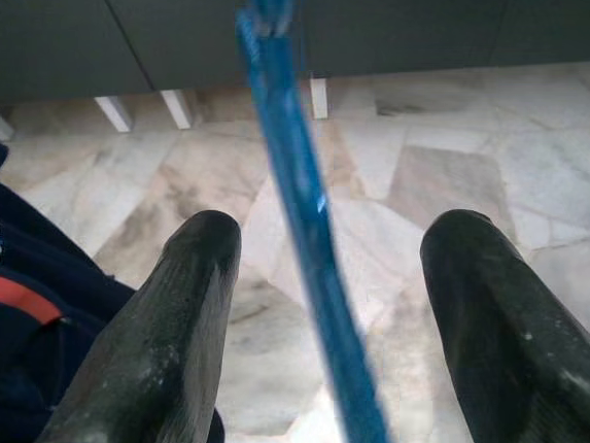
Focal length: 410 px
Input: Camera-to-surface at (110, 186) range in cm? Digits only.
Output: 93.7
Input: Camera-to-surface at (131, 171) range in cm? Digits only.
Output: 94.9
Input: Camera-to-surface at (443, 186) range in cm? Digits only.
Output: 81.9
